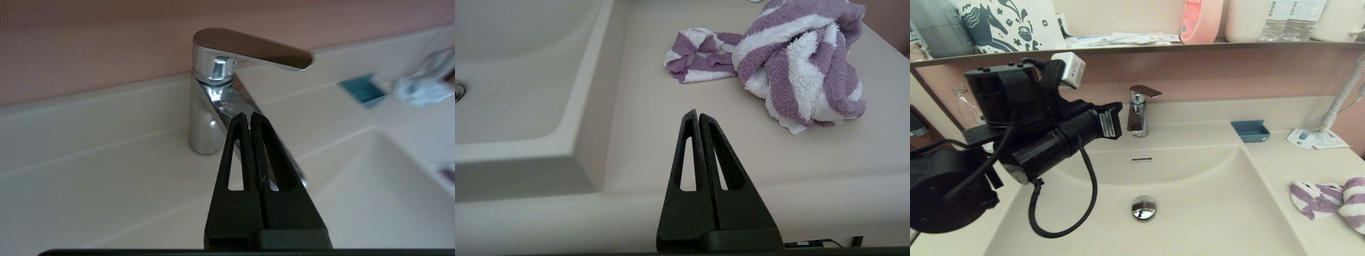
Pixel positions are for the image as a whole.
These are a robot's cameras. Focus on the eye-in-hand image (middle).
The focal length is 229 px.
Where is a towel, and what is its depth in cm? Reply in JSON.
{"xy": [789, 60], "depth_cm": 19.9}
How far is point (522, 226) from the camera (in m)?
0.18
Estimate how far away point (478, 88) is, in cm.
35.0
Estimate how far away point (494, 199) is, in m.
0.19
